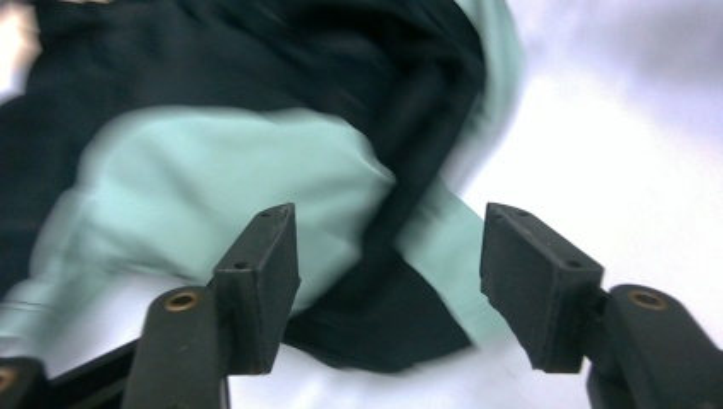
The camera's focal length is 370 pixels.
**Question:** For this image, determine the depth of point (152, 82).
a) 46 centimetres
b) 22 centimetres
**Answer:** b

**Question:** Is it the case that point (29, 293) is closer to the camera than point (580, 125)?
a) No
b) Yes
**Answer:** b

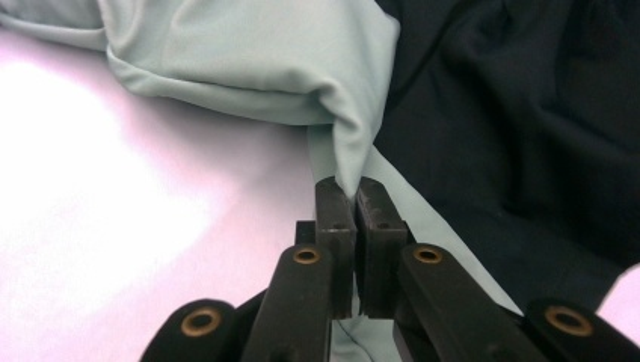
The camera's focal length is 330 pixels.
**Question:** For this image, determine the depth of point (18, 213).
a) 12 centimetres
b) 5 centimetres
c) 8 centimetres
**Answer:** a

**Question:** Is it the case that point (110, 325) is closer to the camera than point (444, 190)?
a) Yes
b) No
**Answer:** a

